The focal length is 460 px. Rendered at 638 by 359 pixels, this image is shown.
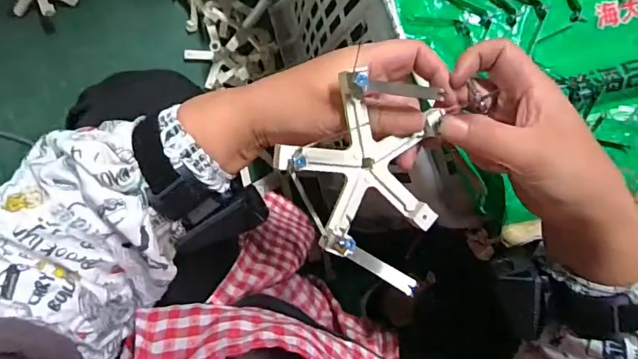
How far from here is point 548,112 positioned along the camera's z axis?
273 millimetres

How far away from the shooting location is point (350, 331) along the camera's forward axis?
1.735 ft

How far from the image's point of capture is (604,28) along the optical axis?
0.424 metres

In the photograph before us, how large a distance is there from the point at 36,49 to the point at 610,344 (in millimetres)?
858

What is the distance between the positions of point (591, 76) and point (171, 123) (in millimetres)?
361

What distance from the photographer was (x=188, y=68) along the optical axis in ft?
2.533

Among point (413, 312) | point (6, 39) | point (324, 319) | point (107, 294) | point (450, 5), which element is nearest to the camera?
point (107, 294)

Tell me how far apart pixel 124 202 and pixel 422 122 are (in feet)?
0.631

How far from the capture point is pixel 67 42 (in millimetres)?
765

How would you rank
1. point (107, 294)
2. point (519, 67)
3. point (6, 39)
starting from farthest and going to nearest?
point (6, 39)
point (107, 294)
point (519, 67)

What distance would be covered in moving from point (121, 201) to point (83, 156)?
35mm

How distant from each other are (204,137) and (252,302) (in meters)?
0.219

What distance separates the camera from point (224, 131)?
0.998 feet

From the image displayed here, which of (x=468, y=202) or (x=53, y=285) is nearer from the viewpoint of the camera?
(x=53, y=285)

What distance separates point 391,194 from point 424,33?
18.1 centimetres

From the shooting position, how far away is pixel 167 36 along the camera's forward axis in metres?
0.775

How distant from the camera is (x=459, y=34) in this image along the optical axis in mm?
410

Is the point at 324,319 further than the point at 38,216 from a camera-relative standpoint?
Yes

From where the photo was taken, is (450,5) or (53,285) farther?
(450,5)

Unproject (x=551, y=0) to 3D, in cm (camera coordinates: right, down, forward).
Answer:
(20.8, -16.0, 41.6)

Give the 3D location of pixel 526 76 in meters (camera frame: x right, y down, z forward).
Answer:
(0.124, -0.061, 0.277)

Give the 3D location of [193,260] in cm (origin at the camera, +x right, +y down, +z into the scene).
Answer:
(-11.4, 7.4, 42.2)

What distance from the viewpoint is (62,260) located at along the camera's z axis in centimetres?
30.4
